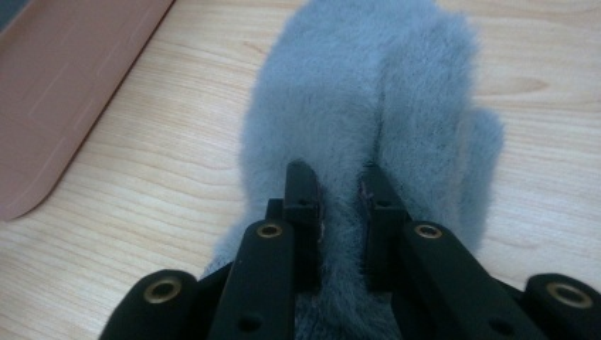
Q1. Distance from camera to the point at (530, 167) minus distance to the top mitten @ (369, 85): what is it?
A1. approx. 1.2 inches

Q2. Distance from camera to the point at (98, 85) minus distance to the point at (411, 38): what is it?
A2. approx. 2.8 inches

Q3. Distance from camera to the point at (240, 179) minus distance to the point at (478, 146): what is it?
A3. approx. 1.1 inches

Q4. How far back from the lens is the point at (41, 250)?
A4. approx. 7.0 inches

Q5. How far into the scene is the point at (72, 196), counting from the camera?
A5. approx. 7.5 inches

Q6. What is the direct line distance between the top mitten @ (369, 85) and the point at (98, 85)?
A6. approx. 7.2 inches

